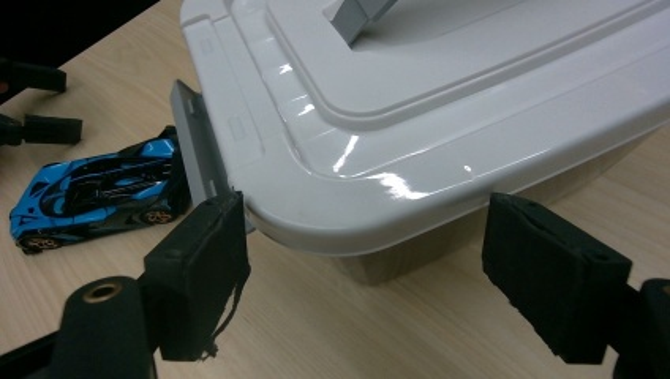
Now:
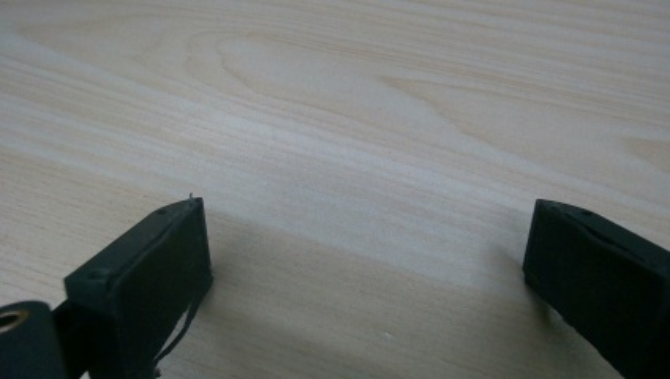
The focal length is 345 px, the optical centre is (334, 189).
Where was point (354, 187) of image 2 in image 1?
out of view
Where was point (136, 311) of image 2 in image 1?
on the gripper
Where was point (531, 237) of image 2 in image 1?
on the gripper
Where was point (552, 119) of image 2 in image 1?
out of view
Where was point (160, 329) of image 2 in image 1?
on the gripper
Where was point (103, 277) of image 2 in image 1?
on the gripper
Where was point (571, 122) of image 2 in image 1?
out of view
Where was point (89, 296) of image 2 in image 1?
on the gripper
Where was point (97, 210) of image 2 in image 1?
out of view
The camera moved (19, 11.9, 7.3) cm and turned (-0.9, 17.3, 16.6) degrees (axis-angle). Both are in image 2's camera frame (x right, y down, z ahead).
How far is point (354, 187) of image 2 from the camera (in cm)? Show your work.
Match in image 1: out of view, so can't triangulate
Depth by eye ≈ 11.1 cm
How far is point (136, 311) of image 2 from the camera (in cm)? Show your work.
Match in image 1: it moves with the camera, so can't triangulate
Depth by eye ≈ 5.8 cm
